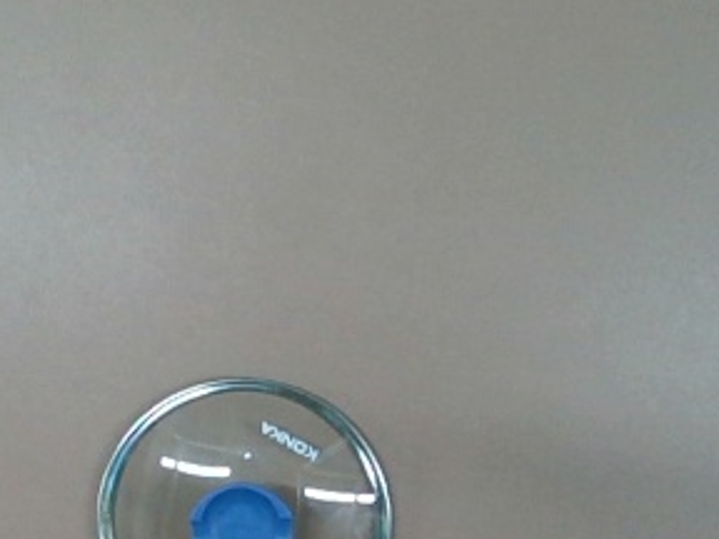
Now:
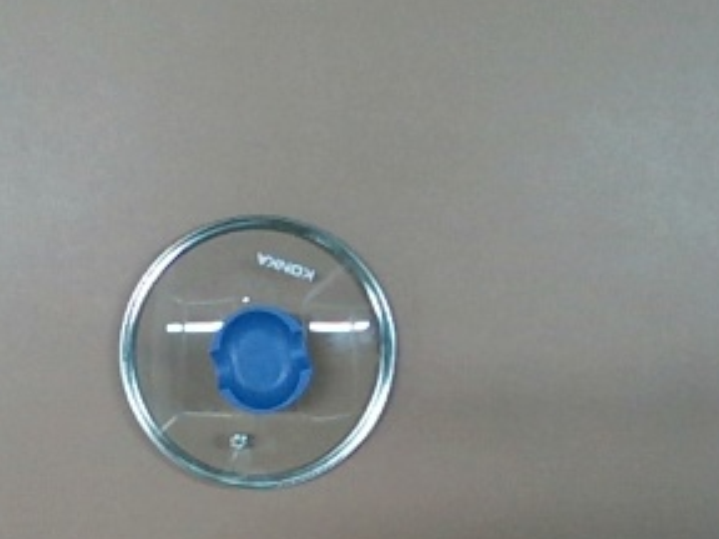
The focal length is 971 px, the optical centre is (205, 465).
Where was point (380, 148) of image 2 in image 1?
[412, 335]
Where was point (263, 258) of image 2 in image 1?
[267, 427]
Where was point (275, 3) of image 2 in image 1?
[331, 167]
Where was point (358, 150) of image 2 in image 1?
[389, 333]
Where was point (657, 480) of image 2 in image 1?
out of view
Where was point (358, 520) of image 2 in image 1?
out of view
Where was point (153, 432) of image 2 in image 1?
out of view
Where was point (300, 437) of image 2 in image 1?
out of view
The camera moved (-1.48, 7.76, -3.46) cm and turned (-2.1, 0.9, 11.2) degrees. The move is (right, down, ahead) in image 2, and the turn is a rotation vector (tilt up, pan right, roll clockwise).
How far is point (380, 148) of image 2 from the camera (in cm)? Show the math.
In image 1: (412, 335)
Lens distortion: small
Without the rotation = (412, 335) rotated by (2.1, -0.9, -11.2) degrees = (365, 263)
Shift in y = 263 - 148 = 115 px
Pixels from centre = 263 - 465 = -202 px
Depth = (focal length * move down - pixels from centre * move ahead) / shift = (971 * 7.76 - (-202) * (-3.46)) / 115 = (7534.96 - 698.92) / 115 = 6836.04 / 115 = 59.4 cm
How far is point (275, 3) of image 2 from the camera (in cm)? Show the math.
In image 1: (331, 167)
Lens distortion: small
Without the rotation = (331, 167) rotated by (2.1, -0.9, -11.2) degrees = (253, 111)
Shift in y = 111 - 3 = 108 px
Pixels from centre = 111 - 465 = -354 px
Depth = (focal length * move down - pixels from centre * move ahead) / shift = (971 * 7.76 - (-354) * (-3.46)) / 108 = (7534.96 - 1224.84) / 108 = 6310.12 / 108 = 58.4 cm
